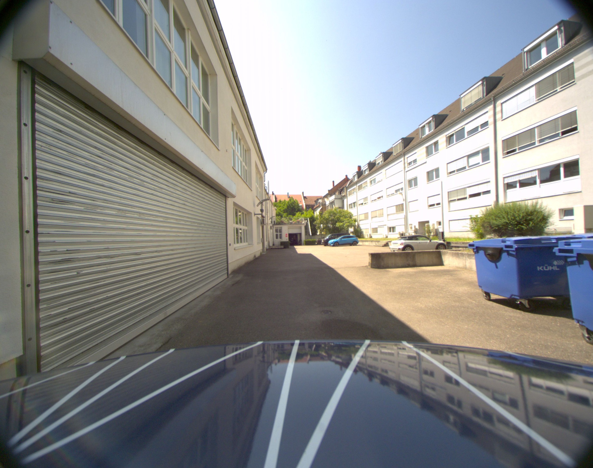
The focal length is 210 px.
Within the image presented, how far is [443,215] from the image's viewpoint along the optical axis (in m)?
23.2

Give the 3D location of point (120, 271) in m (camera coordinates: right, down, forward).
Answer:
(-2.62, 0.53, 3.09)

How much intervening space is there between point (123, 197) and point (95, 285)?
1.31 metres

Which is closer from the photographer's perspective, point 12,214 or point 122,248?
point 12,214

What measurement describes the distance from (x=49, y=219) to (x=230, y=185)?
19.1ft

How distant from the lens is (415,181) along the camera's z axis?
29.3 metres

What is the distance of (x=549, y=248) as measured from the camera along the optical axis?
145 inches

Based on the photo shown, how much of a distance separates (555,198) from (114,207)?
23.0 meters

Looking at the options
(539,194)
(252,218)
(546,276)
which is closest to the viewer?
(546,276)

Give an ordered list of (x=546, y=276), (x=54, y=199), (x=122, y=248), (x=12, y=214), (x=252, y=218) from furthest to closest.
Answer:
(x=252, y=218)
(x=546, y=276)
(x=122, y=248)
(x=54, y=199)
(x=12, y=214)

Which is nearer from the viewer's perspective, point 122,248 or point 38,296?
point 38,296

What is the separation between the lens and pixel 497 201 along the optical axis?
17.6 m

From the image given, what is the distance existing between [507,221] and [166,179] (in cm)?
1740

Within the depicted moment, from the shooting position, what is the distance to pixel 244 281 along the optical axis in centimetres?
807

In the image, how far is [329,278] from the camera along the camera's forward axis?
7.89 m

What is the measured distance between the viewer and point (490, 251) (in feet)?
13.4

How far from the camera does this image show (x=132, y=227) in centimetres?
334

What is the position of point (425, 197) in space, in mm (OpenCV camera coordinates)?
(15700, -4749, 25565)

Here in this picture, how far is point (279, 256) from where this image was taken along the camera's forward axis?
1730 cm

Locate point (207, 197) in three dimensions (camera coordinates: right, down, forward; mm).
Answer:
(-2775, -1189, 6381)

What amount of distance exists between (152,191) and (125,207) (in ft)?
2.34

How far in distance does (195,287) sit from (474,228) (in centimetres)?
2116

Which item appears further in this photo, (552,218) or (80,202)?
(552,218)
